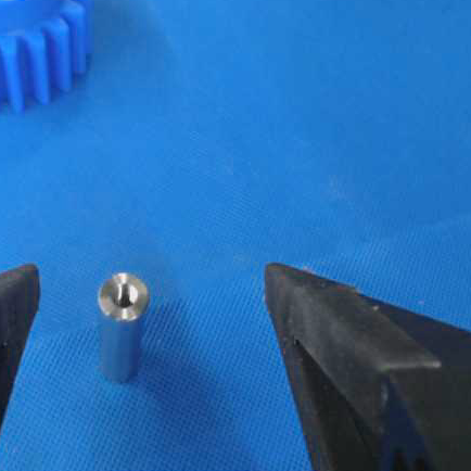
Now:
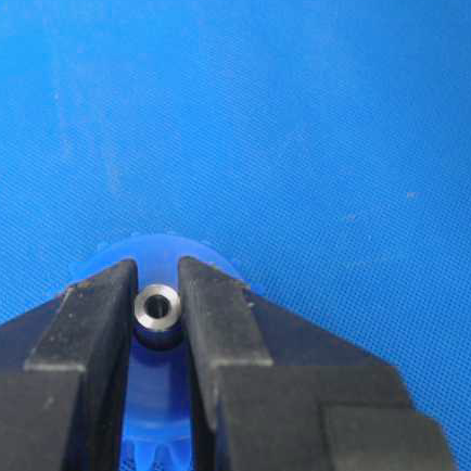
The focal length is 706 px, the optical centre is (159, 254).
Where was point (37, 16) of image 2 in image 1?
out of view
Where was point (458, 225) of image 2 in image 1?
out of view
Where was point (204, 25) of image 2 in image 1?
out of view
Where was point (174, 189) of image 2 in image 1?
out of view
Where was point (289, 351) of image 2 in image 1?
on the gripper
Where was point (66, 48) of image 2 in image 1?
out of view
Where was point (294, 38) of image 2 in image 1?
out of view
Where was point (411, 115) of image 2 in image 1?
out of view
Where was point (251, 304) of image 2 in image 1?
on the gripper
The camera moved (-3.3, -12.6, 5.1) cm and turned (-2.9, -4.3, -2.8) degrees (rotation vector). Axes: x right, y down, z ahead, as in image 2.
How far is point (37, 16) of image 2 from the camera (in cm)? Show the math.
Same point in image 1: out of view, so can't triangulate
Depth by eye: about 26.5 cm
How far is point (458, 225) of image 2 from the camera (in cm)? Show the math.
Same point in image 1: out of view, so can't triangulate
Depth by eye: about 23.1 cm
